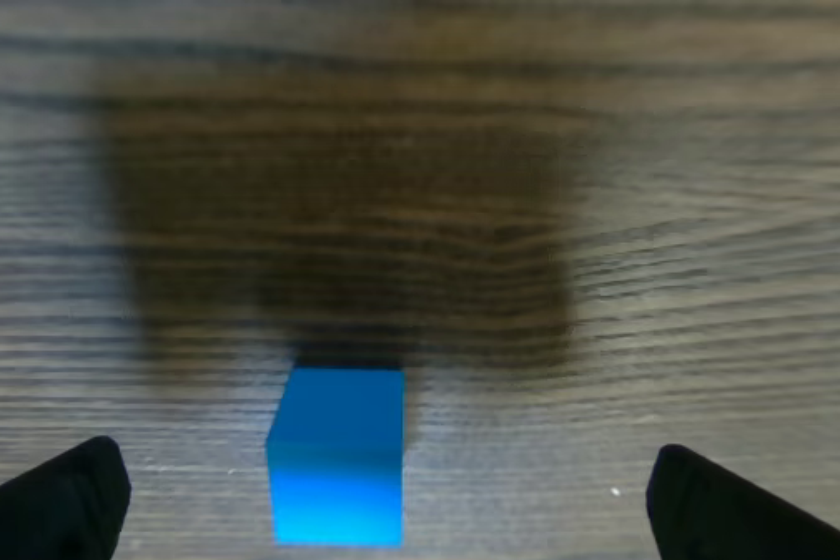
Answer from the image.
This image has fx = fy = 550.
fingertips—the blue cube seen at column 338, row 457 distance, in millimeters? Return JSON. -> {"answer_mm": 9}
